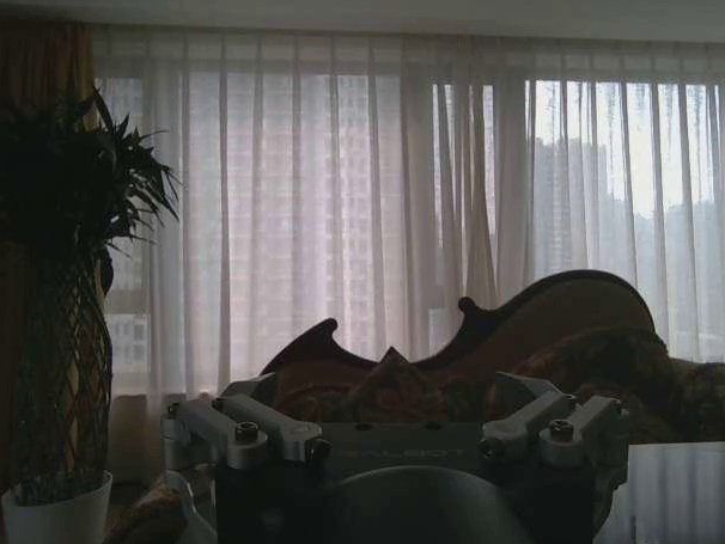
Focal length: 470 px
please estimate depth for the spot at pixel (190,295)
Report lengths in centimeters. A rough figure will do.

240

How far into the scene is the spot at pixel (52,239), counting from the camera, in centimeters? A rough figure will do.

161

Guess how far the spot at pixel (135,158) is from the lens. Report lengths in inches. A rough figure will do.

68

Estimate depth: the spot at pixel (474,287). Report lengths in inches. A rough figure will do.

98

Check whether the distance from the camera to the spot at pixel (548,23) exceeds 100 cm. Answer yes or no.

Yes.

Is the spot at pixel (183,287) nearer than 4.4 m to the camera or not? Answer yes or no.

Yes.

